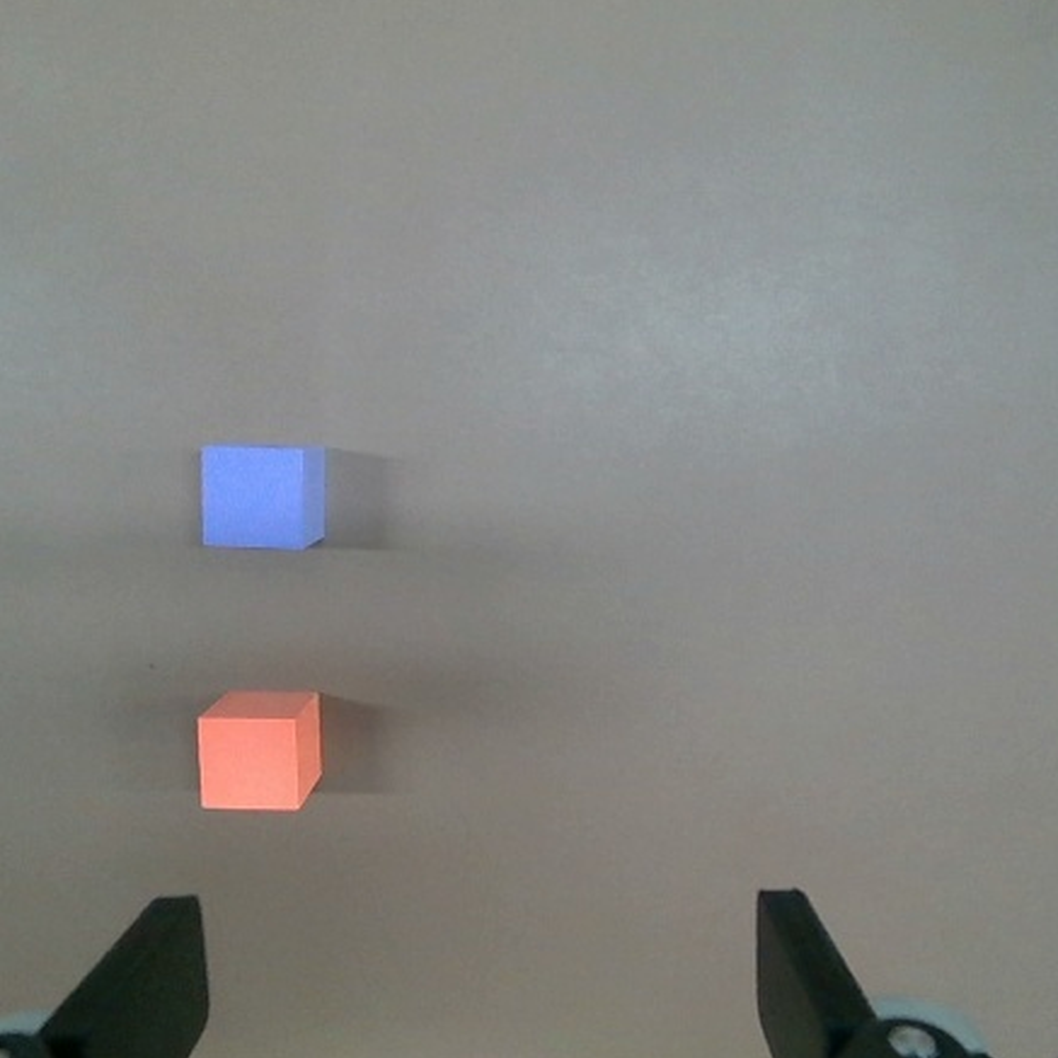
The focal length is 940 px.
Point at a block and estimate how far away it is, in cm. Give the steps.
Position in the image: (260, 739)
Edge pixels: (260, 691), (260, 809)
Span in pixels = 809 - 691 = 118 px
Physical span ≈ 7.8 cm
Distance from the camera = focal length · physical span / span in pixels = 940 · 7.8 / 118 = 62.1 cm
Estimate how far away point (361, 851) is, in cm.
65.9
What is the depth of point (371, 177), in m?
0.582
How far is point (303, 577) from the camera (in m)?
0.627
